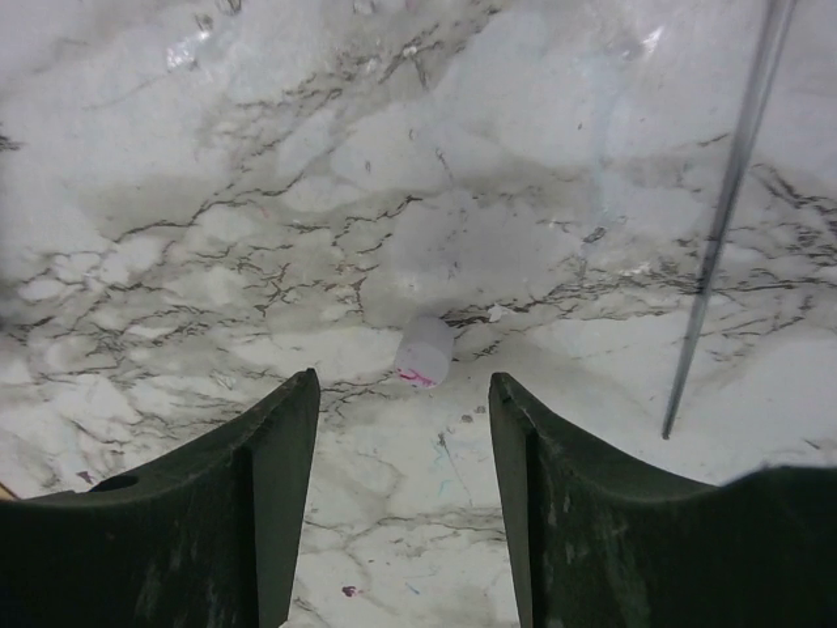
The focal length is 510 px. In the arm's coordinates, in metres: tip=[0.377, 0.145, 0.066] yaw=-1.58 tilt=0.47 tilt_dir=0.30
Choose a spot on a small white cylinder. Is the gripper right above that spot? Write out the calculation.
Small white cylinder: pixel (425, 349)
Going straight down, the gripper lands at: (425, 321)
Error right in the picture ≈ 0.001 m
Error up in the picture ≈ -0.007 m
Picture right, in the arm's axes = (cos(yaw), sin(yaw)) = (cos(-1.58), sin(-1.58)) = (-0.009, -1.000)
Picture up, in the arm's axes = (-sin(yaw), cos(yaw)) = (1.000, -0.009)
Move = error right × picture right + error up × picture up = 0.001 × (-0.009, -1.000) + (-0.007) × (1.000, -0.009) = (-0.007, -0.001) m
New position = tip + move = (0.377, 0.145) + (-0.007, -0.001) = (0.370, 0.144) m
Distance to move = √((-0.007)² + (-0.001)²) = 0.007 m
Lined up (within 0.02 m)? 0.007 < 0.02, so yes
